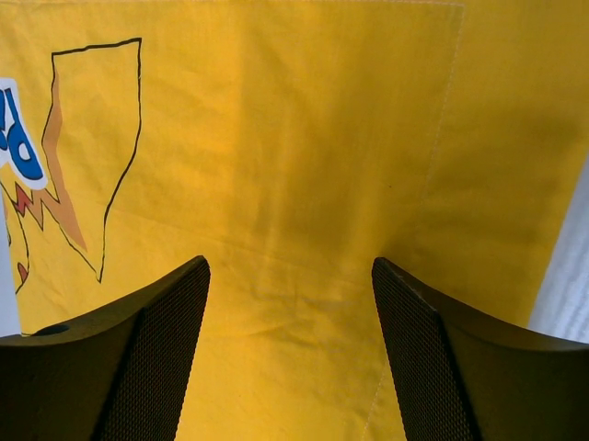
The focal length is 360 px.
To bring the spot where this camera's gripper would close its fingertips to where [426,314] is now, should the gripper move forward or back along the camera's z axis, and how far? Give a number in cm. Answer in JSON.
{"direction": "back", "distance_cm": 6.0}

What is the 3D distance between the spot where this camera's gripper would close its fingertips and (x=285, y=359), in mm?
54

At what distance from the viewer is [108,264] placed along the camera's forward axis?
0.782ft

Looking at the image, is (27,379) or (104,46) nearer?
(27,379)

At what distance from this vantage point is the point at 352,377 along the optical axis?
0.155 meters

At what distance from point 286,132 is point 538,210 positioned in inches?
3.68

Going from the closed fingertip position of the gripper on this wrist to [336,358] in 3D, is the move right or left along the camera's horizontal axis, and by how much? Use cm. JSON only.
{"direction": "right", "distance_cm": 2.1}

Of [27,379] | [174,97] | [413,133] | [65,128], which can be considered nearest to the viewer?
[27,379]

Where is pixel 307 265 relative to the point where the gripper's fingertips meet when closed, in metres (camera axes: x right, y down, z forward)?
(0.008, 0.002, 0.006)

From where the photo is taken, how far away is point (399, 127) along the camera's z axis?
0.410 feet

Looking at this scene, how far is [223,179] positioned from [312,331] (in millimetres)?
81

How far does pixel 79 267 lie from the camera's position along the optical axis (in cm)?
25.9

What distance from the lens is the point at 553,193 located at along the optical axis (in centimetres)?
10.7

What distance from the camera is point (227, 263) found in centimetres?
18.0

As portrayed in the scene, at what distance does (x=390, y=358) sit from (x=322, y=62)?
10.9cm

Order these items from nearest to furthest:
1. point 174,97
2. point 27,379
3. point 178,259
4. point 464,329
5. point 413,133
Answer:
point 27,379, point 464,329, point 413,133, point 174,97, point 178,259

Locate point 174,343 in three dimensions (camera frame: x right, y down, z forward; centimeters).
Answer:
(-3.6, 3.7, 10.7)

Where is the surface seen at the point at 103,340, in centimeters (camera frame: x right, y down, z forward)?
(-3.7, 2.3, 6.9)

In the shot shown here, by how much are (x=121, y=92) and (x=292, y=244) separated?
12.7 centimetres

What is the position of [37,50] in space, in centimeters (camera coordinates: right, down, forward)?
(-16.2, -10.6, 22.3)

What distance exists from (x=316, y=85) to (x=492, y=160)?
6.8 centimetres

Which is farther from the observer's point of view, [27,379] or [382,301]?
[382,301]

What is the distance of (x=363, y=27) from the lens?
12.3 cm

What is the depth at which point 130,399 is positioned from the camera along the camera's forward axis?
0.080 m

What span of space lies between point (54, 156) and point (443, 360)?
0.264 meters

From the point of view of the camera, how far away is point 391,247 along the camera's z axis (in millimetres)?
136

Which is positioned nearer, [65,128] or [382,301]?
[382,301]
